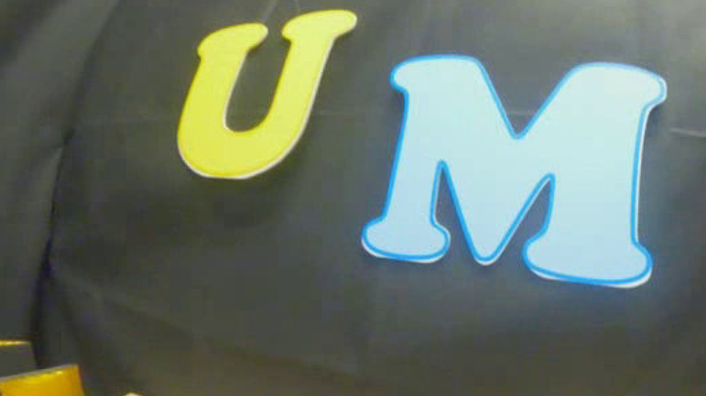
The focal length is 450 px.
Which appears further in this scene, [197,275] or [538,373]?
[197,275]

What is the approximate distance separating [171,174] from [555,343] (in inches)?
25.46

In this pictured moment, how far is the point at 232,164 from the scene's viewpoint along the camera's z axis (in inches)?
25.29

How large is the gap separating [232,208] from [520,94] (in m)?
0.43

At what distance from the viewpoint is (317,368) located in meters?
0.55

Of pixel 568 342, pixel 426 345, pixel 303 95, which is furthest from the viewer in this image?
pixel 303 95

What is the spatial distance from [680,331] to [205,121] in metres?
0.76

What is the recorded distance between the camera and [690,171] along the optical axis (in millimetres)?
391

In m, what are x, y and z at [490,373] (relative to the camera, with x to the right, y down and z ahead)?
(0.155, 0.238, 0.460)

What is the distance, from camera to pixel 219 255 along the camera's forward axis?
0.64m

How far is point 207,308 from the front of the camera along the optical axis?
63.7 centimetres

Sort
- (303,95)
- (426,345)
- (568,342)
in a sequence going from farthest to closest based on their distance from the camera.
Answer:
(303,95) → (426,345) → (568,342)

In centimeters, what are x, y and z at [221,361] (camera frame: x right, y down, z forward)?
(-22.3, 26.5, 62.0)

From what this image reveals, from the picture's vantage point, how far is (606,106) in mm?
433

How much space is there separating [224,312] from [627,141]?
0.60 metres

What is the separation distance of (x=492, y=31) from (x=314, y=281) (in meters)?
0.44

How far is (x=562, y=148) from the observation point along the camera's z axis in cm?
44.4

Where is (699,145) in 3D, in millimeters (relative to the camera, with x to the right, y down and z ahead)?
(394, -90, 392)

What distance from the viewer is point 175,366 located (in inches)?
25.87

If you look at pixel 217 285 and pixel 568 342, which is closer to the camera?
pixel 568 342

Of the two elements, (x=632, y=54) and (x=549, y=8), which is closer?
(x=632, y=54)

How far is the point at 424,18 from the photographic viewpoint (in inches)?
22.46

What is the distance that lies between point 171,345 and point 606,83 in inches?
30.44
